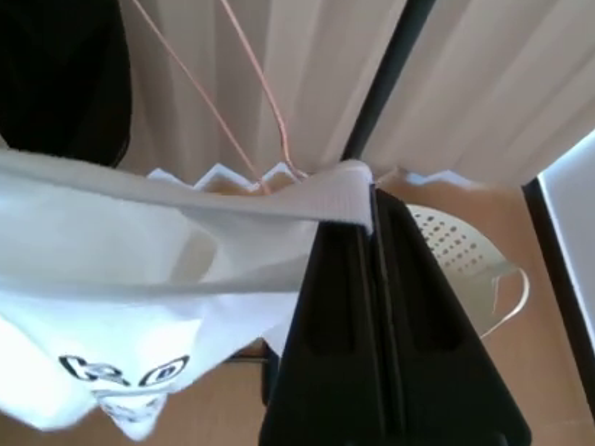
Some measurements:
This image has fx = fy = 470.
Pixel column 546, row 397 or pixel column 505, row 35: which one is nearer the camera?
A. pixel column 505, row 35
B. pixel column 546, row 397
A. pixel column 505, row 35
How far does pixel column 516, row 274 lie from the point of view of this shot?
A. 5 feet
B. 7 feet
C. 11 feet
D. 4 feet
D. 4 feet
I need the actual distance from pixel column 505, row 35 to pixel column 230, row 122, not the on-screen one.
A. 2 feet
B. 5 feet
A. 2 feet
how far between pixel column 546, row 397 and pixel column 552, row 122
3 feet
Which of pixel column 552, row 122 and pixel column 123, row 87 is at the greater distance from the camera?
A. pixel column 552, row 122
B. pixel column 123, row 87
A. pixel column 552, row 122
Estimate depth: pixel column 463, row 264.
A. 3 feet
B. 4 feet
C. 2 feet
B. 4 feet
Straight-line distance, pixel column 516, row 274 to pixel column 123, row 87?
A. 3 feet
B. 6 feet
A. 3 feet
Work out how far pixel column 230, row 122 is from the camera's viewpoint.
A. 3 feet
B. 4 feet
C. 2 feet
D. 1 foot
B. 4 feet
